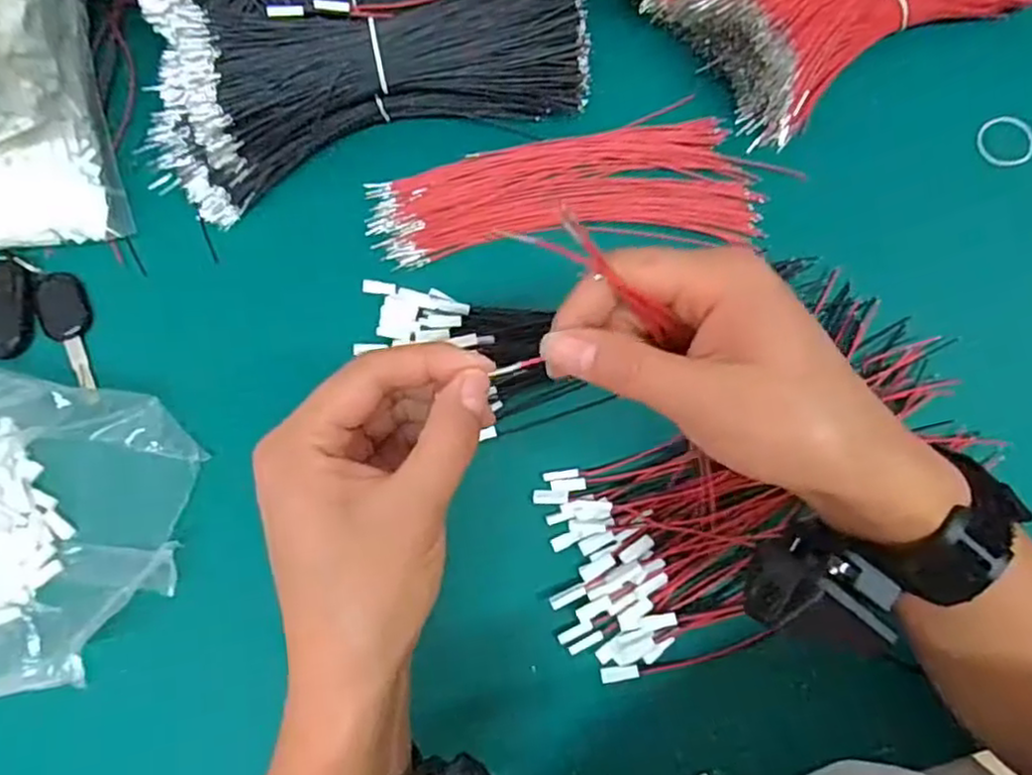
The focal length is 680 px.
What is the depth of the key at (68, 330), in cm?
40.0
